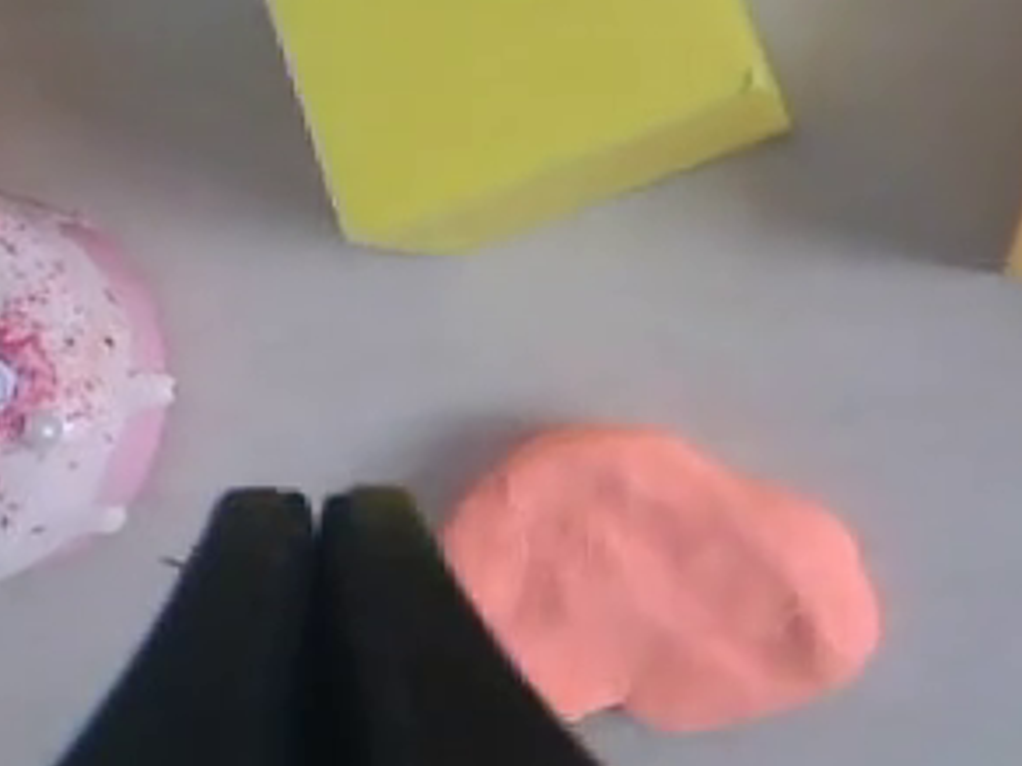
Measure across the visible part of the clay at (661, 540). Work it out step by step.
Real span ≈ 4.6 cm
Edges: (661, 431), (661, 729)
Apparent span = 729 - 431 = 298 px
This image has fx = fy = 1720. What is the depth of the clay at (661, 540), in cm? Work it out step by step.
Distance from the camera = focal length × real span / apparent span = 1720 × 4.6 / 298 = 26.6 cm
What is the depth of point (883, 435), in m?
0.273
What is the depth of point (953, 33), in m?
0.278
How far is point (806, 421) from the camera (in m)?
0.277
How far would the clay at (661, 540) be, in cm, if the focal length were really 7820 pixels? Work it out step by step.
Distance from the camera = focal length × real span / apparent span = 7820 × 4.6 / 298 = 120.7 cm
